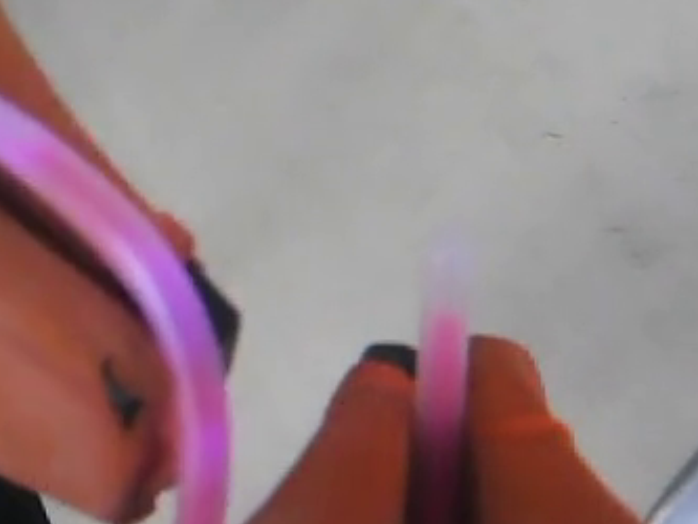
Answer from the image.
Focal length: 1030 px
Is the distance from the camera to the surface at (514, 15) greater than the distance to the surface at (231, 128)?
no
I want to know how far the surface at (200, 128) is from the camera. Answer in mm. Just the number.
418
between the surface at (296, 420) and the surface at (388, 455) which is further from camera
surface at (296, 420)
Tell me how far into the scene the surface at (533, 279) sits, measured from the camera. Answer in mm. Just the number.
328
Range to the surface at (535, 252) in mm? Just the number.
329
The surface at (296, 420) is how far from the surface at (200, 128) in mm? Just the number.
127
